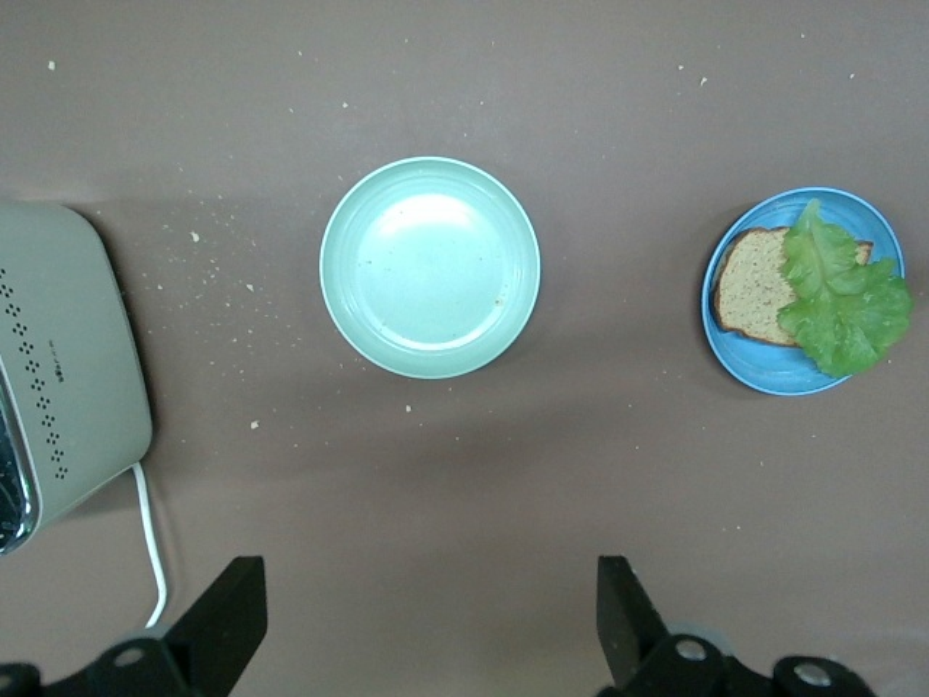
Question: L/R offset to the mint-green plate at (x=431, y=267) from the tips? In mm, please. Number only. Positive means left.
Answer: 25

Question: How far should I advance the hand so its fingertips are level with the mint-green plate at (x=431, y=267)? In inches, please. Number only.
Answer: 15

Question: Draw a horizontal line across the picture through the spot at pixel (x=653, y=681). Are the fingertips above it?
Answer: yes

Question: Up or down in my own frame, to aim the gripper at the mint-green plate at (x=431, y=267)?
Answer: up

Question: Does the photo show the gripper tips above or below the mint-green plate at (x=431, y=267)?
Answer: below

